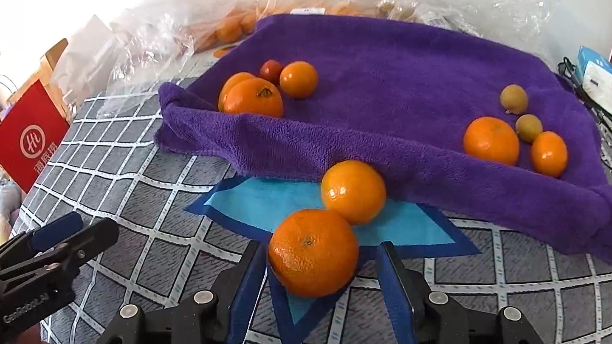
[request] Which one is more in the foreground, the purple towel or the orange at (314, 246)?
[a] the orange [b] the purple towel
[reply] a
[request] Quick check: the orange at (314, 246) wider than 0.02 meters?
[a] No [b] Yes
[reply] b
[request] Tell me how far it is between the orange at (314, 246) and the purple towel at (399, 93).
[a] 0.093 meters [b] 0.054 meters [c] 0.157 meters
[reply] c
